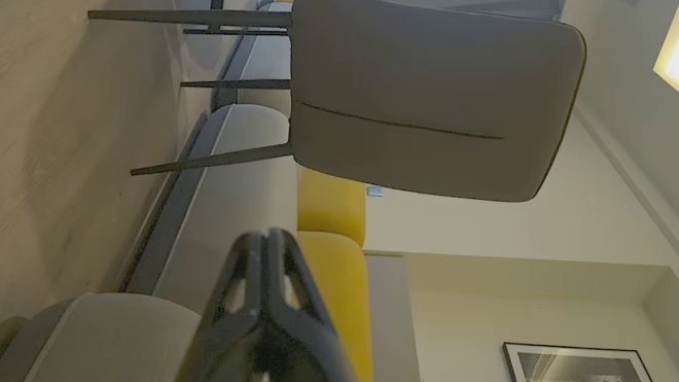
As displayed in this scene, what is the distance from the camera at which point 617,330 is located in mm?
2752

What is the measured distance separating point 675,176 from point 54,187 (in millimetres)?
3304

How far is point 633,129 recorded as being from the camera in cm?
347.2

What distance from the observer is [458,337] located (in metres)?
2.66

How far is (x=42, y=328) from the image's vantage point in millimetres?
666

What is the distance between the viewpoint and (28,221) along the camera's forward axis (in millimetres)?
767

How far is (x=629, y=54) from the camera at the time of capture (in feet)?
11.45

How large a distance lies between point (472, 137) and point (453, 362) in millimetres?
1834

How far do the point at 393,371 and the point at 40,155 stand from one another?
5.999 feet

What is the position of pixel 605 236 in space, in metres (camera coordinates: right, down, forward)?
(1.441, 0.244, 2.920)

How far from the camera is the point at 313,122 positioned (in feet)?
3.58

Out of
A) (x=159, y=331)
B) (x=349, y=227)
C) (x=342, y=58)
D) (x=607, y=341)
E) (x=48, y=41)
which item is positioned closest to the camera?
(x=159, y=331)

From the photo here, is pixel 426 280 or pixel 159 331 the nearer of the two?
pixel 159 331

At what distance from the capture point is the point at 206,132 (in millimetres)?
1657

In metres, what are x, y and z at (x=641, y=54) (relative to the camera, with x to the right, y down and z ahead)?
(1.907, -0.877, 3.375)

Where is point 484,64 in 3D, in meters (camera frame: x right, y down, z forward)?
(0.255, -0.229, 0.928)

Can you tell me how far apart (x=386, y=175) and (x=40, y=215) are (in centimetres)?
69.4

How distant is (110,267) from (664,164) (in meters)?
3.23

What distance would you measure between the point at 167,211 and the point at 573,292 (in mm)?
2370

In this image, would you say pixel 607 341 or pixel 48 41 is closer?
pixel 48 41

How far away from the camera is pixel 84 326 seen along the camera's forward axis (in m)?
0.67

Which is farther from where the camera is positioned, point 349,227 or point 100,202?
point 349,227

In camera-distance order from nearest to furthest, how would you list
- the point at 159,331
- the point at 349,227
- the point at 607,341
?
the point at 159,331 → the point at 349,227 → the point at 607,341
